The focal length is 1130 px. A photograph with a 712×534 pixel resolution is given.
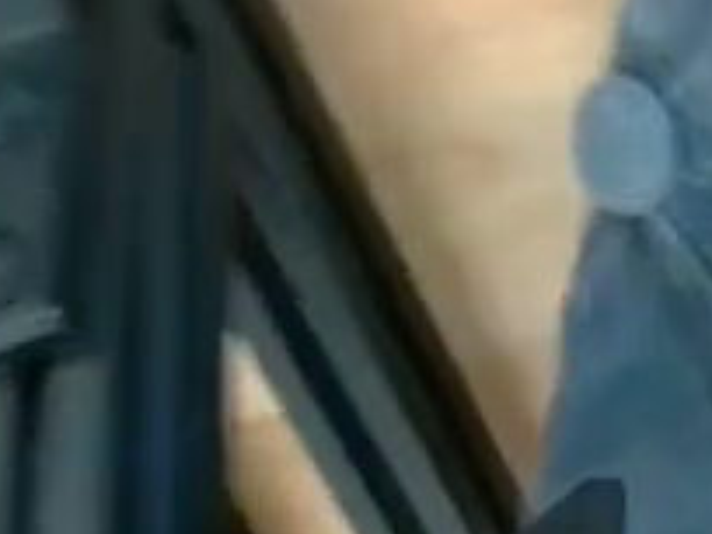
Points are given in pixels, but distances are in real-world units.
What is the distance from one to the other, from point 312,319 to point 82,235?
0.177 feet

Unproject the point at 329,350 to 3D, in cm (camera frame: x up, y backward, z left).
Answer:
(-1.4, -19.5, 0.3)

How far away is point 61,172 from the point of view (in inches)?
5.89

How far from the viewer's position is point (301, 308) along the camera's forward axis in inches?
7.60

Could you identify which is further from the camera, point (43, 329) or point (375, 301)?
point (375, 301)

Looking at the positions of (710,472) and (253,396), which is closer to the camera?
(710,472)

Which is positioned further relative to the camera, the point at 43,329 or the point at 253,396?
the point at 253,396

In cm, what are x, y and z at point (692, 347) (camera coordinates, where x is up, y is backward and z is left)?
(-1.0, -13.3, -4.1)

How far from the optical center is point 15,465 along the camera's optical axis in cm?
14.0

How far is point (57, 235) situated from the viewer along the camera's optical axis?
146 mm

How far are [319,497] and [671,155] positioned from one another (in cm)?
11.3

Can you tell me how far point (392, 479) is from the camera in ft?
0.675

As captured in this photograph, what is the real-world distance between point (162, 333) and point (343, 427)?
6.2cm

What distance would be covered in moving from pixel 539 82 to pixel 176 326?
66 millimetres

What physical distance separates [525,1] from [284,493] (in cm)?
10.7

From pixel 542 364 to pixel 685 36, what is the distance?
7.4 centimetres

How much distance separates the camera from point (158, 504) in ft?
0.449

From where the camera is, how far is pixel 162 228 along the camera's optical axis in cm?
15.1

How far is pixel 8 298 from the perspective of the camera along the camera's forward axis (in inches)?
5.67

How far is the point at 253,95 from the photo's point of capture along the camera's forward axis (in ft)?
0.586

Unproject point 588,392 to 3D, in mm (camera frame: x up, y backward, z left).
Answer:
(-16, -145, -30)
